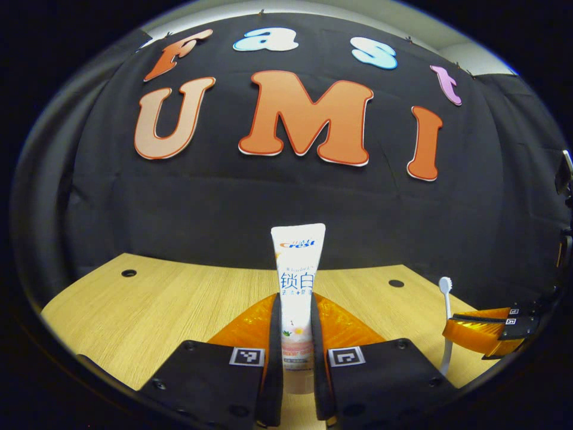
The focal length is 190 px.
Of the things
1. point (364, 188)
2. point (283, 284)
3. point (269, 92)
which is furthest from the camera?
point (364, 188)

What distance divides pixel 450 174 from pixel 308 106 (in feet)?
2.015

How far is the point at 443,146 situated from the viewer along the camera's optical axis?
49.8 cm

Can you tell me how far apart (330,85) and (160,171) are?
585 millimetres

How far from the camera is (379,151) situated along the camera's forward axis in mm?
511

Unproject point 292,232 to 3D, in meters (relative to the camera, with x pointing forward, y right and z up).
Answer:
(0.140, 0.004, -0.015)

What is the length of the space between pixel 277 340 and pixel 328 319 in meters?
0.037

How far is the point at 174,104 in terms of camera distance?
1.375ft

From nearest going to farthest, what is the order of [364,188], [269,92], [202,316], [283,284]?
[283,284]
[202,316]
[269,92]
[364,188]

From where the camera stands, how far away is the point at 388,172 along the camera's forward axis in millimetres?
537

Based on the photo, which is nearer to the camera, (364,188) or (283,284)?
(283,284)

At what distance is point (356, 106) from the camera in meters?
0.458

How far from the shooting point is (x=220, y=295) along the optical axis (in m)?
0.432

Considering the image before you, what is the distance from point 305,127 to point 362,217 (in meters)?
0.353

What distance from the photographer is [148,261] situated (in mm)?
518

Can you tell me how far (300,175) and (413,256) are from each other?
590mm

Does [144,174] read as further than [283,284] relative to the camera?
Yes

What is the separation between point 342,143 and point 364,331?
0.527 metres

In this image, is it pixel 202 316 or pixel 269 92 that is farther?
pixel 269 92

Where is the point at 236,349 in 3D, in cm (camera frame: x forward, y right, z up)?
(6.2, -2.3, -6.7)

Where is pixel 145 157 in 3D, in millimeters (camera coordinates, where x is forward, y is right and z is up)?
(459, -450, 210)

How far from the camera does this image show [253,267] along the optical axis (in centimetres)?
59.6

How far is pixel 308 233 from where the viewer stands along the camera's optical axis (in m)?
0.138
